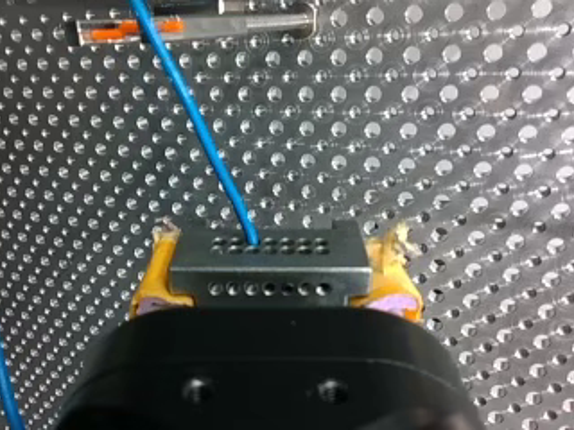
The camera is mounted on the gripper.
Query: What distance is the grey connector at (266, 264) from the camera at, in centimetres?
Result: 11.1
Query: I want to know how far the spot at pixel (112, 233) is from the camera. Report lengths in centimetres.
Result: 41.4
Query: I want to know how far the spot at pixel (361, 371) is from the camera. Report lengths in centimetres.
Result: 7.6
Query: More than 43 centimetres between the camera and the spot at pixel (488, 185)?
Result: no
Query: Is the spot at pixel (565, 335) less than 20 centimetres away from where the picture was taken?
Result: no
